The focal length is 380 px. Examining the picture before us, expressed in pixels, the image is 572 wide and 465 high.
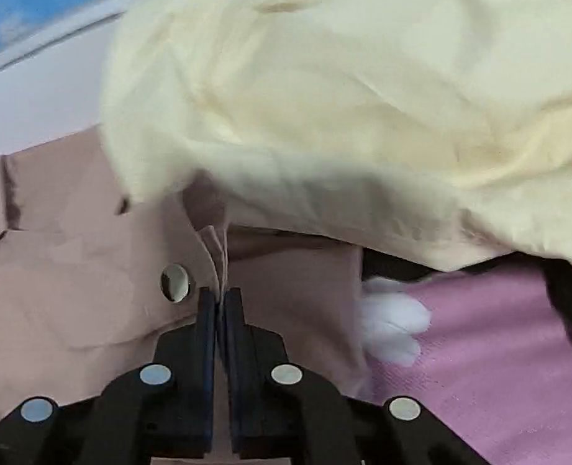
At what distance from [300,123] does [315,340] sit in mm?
88

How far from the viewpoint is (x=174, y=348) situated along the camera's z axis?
89mm

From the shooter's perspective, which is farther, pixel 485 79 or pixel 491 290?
pixel 491 290

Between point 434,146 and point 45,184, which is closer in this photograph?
point 434,146

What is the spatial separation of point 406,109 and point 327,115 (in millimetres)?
31

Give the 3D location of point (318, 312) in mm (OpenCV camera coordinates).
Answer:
(14, 33, 159)

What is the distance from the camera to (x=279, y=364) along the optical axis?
87mm

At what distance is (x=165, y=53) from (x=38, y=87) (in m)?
0.183

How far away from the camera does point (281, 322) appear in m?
0.159

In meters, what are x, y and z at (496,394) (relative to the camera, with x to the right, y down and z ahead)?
(0.106, 0.078, 0.155)

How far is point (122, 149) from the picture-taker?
0.154 metres

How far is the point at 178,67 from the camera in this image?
16.4cm

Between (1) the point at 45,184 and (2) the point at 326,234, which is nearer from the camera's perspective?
(2) the point at 326,234

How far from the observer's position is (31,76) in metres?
0.254

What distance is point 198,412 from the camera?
7.1 cm

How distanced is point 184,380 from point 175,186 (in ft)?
0.291

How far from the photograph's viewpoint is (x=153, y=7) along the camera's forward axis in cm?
17.9

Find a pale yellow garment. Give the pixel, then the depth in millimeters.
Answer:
(399, 115), 133 millimeters

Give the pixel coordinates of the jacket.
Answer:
(64,300)
